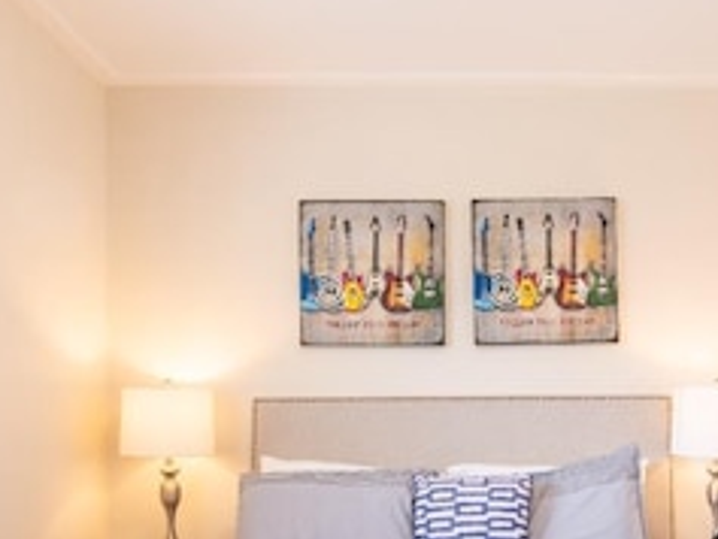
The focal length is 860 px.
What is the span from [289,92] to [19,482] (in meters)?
1.85

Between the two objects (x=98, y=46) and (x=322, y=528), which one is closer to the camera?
(x=322, y=528)

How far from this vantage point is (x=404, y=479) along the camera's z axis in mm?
3038

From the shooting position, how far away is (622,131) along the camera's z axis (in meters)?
3.60

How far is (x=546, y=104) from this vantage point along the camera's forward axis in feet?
12.0

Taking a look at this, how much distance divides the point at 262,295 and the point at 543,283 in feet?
3.80

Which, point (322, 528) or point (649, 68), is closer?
point (322, 528)

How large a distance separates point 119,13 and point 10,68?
0.42 m

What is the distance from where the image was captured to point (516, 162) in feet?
11.9

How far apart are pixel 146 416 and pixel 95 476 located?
0.45 metres

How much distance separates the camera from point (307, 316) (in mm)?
3607

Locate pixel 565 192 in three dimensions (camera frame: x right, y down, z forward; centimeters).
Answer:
(86, -30, 358)

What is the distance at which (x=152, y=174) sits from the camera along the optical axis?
3.79 metres

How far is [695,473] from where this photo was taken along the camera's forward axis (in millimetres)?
3311

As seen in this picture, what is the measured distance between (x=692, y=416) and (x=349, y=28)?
187cm

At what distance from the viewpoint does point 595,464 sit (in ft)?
9.88

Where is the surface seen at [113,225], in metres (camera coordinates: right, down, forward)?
(-0.98, -0.15, 3.78)

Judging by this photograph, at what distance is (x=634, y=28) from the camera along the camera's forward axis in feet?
10.3

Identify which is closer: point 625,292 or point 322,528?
point 322,528

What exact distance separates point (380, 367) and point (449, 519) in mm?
870

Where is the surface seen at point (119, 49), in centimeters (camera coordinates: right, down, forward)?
(-87, -79, 357)
